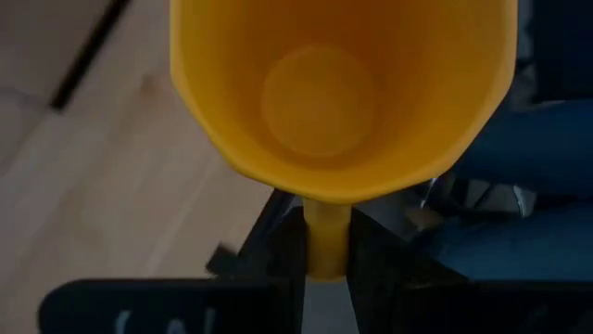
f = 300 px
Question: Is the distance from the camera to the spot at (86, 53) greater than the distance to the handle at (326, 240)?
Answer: Yes.

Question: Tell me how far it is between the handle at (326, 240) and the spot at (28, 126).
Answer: 28.8 cm.

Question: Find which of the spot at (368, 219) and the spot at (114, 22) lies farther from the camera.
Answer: The spot at (114, 22).

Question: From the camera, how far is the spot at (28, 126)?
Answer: 24.9 cm.

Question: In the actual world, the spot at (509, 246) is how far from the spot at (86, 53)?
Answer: 70.1 cm.

